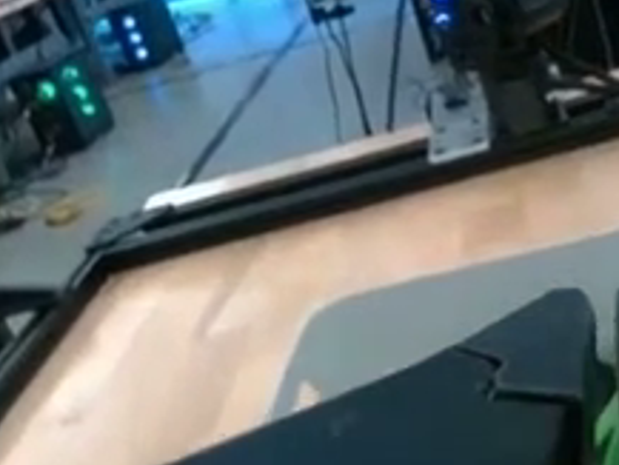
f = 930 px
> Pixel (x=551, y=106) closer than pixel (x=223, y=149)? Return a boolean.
True
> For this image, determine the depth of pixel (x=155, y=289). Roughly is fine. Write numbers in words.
Seventy-five centimetres
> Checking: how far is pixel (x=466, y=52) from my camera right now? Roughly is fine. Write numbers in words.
Seventy-two centimetres
